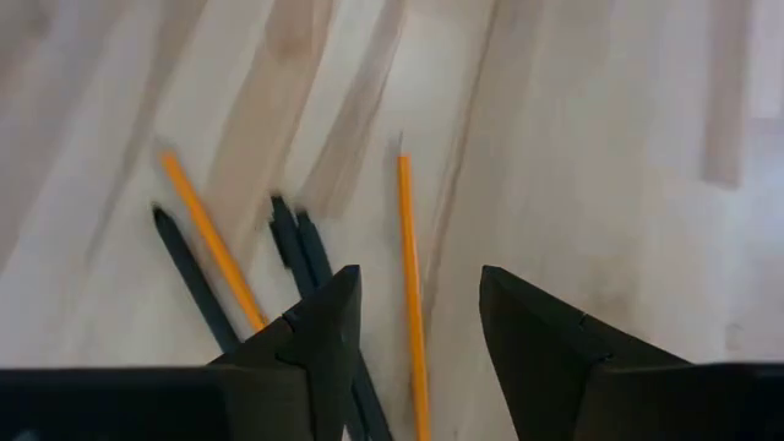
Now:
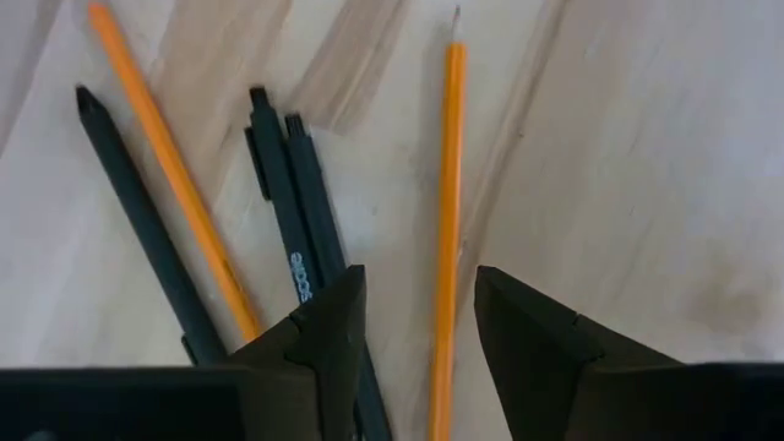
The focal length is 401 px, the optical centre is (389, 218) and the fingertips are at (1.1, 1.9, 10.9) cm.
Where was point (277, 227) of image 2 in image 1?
[294, 288]
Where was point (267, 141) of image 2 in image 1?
[285, 230]
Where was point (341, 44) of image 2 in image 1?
[328, 163]
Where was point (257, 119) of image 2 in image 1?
[277, 216]
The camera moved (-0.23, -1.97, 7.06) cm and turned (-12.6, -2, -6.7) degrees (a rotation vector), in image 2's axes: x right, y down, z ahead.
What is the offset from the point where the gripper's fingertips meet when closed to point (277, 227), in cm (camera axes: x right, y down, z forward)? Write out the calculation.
Same point in image 1: (294, 288)
Lens distortion: small
Corrected for the turn = (294, 288) rotated by (12.6, 2, 6.7) degrees = (307, 189)
Parallax in y = 189 - 227 = -38 px
Pixels from centre = 189 - 218 = -29 px
Depth = (focal length · move down - pixels from centre · move ahead) / parallax = (401 · (-1.97) - (-29) · 7.06) / (-38) = (-789.97 - (-204.74)) / (-38) = -585.23 / (-38) = 15.4 cm
Right of the camera = (x - centre x) · depth / focal length = (277 - 389) · 15.4 / 401 = -4.3 cm
Down from the camera = (y - centre y) · depth / focal length = (227 - 218) · 15.4 / 401 = 0.3 cm
From the fingertips = (right, down, depth) - fingertips = (-4.3, 0.3, 15.4) - (1.1, 1.9, 10.9) = (-5.4, -1.6, 4.5) cm
Between the fingers? no
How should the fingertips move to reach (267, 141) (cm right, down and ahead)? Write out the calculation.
Same point in image 1: (285, 230)
Lens distortion: small
Corrected for the turn = (285, 230) rotated by (12.6, 2, 6.7) degrees = (302, 130)
Parallax in x = 302 - 267 = 35 px
Pixels from centre = 302 - 389 = -87 px
Depth = (focal length · move right - pixels from centre · move ahead) / parallax = (401 · (-0.23) - (-87) · 7.06) / 35 = (-92.23 - (-614.22)) / 35 = 521.99 / 35 = 14.9 cm
Right of the camera = (x - centre x) · depth / focal length = (267 - 389) · 14.9 / 401 = -4.5 cm
Down from the camera = (y - centre y) · depth / focal length = (141 - 218) · 14.9 / 401 = -2.9 cm
From the fingertips = (right, down, depth) - fingertips = (-4.5, -2.9, 14.9) - (1.1, 1.9, 10.9) = (-5.6, -4.8, 4.0) cm
Between the fingers? no
